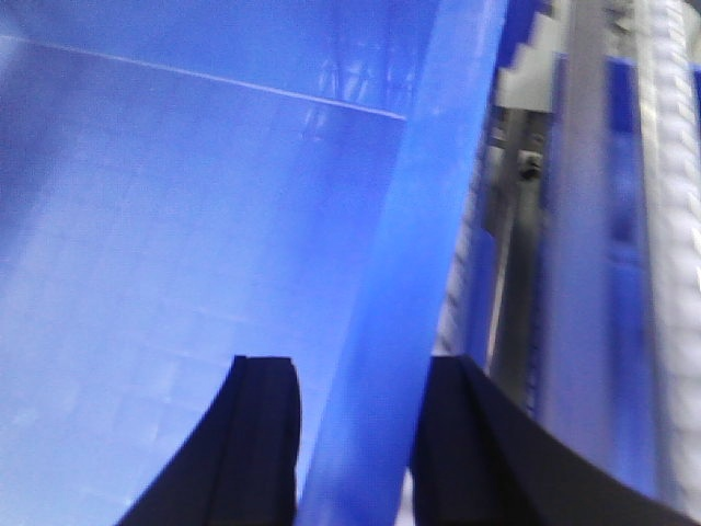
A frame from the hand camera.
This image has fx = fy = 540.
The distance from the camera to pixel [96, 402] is 0.257 meters.
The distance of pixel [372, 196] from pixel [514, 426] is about 0.214 meters.
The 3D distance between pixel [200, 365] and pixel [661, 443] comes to 0.253 meters.
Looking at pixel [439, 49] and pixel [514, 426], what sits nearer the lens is pixel [514, 426].
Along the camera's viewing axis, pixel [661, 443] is 0.306 meters out.
